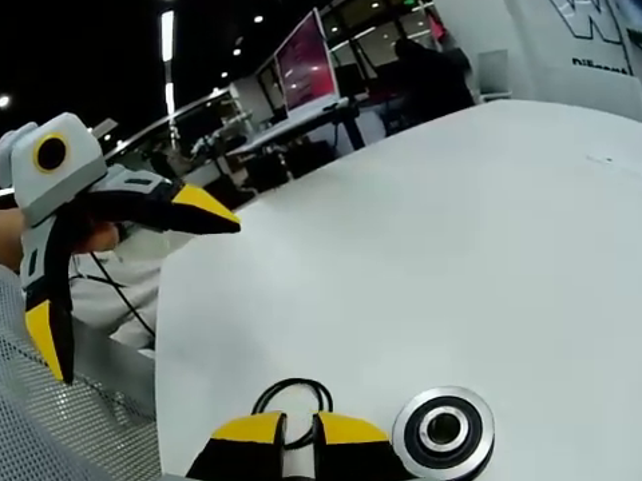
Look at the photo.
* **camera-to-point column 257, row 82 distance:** 375.0 cm
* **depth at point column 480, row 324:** 13.9 cm
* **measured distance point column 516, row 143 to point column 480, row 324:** 38.6 cm
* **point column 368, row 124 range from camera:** 162.2 cm
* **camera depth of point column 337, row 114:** 58.0 cm
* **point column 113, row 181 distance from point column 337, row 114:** 51.1 cm
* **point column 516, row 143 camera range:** 36.5 cm
